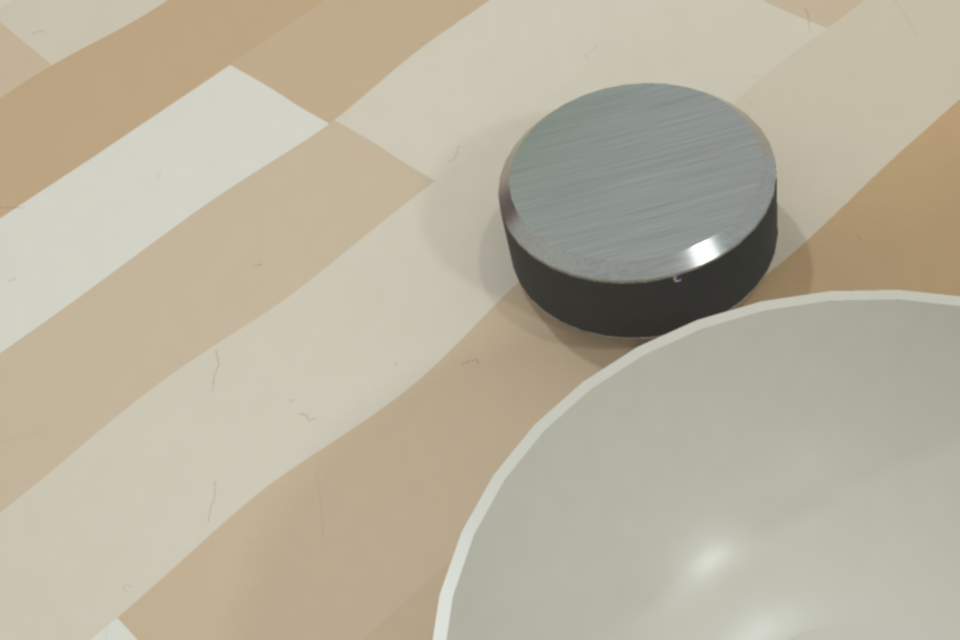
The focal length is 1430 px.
Query: What's the camera depth reading for the can at (640,209)? Round it.
Result: 42 centimeters
Query: For the log: distance between the spot at (813,423) and the can at (640,209)? Round it.
Result: 9 centimeters
Query: Estimate the extra distance from the camera to the spot at (245,326) compared with the spot at (812,574). Round it.
Result: 10 centimeters
Query: What depth would a depth sensor at the camera report for the spot at (813,423)? Round it.
Result: 37 centimeters
Query: Depth to the spot at (930,308), please. Round it.
Result: 34 centimeters
